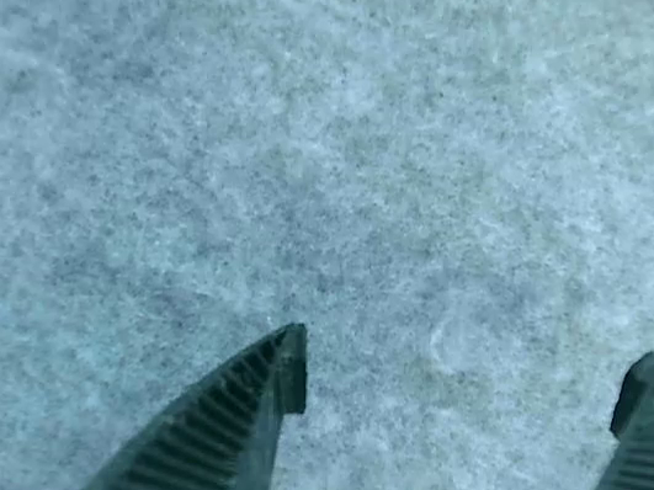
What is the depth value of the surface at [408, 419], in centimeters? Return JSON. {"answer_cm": 13.6}
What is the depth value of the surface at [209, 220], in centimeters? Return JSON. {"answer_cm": 14.3}
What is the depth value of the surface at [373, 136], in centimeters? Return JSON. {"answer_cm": 14.7}
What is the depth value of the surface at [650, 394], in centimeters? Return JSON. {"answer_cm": 9.3}
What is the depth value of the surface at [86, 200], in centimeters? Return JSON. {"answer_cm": 14.4}
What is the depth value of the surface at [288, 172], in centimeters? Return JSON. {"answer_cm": 14.5}
